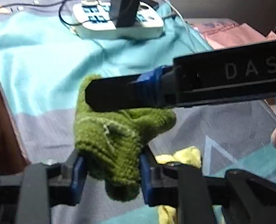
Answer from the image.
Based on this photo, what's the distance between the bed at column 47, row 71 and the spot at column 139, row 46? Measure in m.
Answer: 0.182 meters.
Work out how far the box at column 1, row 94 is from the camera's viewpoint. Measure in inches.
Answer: 8.8 inches.
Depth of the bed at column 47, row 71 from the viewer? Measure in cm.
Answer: 40.7 centimeters.
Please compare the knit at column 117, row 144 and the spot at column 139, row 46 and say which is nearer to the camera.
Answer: The knit at column 117, row 144.
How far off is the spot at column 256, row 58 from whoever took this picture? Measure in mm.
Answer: 96 millimeters.
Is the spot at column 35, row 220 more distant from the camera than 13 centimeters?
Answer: Nope.
